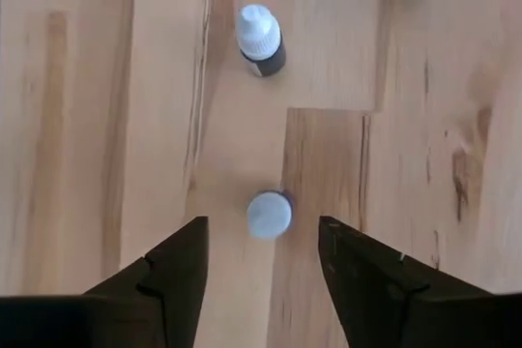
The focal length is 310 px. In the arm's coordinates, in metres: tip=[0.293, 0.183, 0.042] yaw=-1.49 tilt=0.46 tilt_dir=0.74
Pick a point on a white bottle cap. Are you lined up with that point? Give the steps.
White bottle cap: pixel (258, 33)
Spot straight below the gripper: (270, 223)
Error right in the picture ~ -0.003 m
Error up in the picture ~ 0.071 m
Picture right, in the arm's axes = (cos(yaw), sin(yaw)) = (cos(-1.49), sin(-1.49)) = (0.081, -0.997)
Picture up, in the arm's axes = (-sin(yaw), cos(yaw)) = (0.997, 0.081)
Move = error right * picture right + error up * picture up = -0.003 * (0.081, -0.997) + 0.071 * (0.997, 0.081) = (0.071, 0.009) m
New position = tip + move = (0.293, 0.183) + (0.071, 0.009) = (0.364, 0.192) m
Length of the move = sqrt(0.071**2 + 0.009**2) = 0.072 m
Lined up (within 0.02 m)? 0.072 >= 0.02, so no
